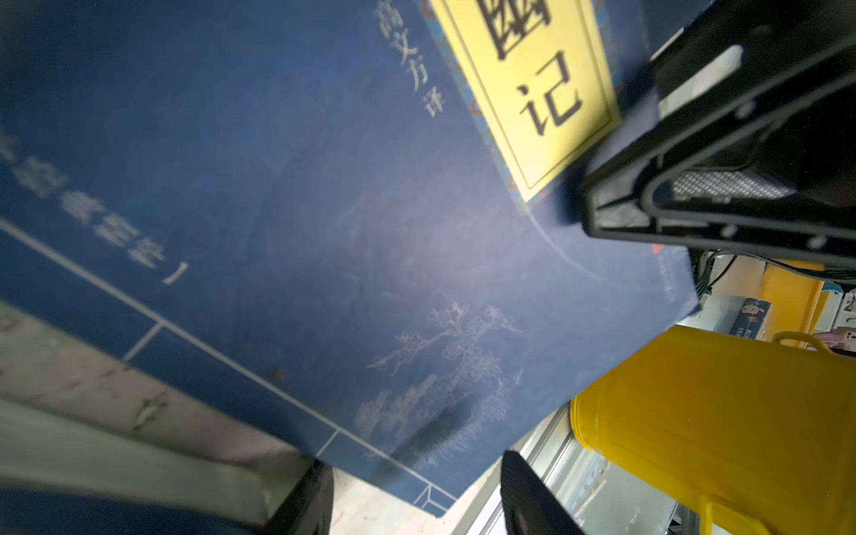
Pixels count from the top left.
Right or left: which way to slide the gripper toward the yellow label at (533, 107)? right
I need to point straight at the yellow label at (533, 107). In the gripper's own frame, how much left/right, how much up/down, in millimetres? 28 right; 92 up
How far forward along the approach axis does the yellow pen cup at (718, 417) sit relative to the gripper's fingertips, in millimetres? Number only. 32
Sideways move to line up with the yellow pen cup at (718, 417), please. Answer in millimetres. 135 right
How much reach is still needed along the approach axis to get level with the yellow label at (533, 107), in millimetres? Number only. 17
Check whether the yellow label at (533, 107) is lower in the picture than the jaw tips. no
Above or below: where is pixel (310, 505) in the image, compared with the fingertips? below
